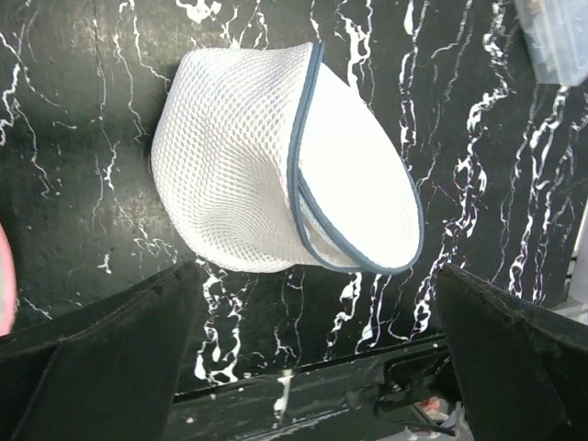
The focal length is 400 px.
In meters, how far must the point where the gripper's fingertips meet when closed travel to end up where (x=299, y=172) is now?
0.067

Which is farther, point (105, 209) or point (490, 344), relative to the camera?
point (105, 209)

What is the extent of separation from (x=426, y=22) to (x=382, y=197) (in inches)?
8.15

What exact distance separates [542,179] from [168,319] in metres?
0.502

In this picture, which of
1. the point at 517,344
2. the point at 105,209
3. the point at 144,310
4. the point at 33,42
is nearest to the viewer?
the point at 517,344

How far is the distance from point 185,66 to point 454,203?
0.309 m

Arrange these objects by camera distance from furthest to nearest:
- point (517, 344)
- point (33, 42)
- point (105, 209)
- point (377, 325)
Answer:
point (377, 325) > point (105, 209) > point (33, 42) > point (517, 344)

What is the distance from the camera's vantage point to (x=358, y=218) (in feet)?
0.743

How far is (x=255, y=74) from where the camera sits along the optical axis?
0.223 meters

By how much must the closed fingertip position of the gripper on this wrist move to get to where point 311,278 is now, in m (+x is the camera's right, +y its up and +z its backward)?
(0.009, -0.037, -0.233)

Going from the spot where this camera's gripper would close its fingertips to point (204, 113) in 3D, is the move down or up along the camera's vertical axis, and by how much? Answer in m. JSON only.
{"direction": "up", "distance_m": 0.080}

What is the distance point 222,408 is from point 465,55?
41.8 cm

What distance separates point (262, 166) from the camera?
0.689 ft

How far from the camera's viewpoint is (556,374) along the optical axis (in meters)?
0.070

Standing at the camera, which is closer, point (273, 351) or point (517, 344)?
point (517, 344)

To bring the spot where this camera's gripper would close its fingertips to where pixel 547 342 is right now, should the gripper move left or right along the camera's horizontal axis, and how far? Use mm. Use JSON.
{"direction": "right", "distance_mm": 41}

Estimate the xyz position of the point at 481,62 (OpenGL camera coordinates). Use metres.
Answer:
(0.190, 0.160, -0.387)

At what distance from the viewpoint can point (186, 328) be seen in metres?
0.141

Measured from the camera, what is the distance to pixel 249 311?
366mm

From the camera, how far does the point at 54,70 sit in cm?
26.1

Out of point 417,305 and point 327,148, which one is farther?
point 417,305

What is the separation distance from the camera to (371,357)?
44.6 cm

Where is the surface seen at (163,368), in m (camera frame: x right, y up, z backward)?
(-0.038, -0.043, -0.118)

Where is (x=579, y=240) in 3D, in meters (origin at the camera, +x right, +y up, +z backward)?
(0.415, -0.029, -0.543)

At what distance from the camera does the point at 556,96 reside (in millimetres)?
442

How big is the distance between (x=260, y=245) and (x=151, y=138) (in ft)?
0.374

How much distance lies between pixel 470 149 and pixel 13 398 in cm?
43.4
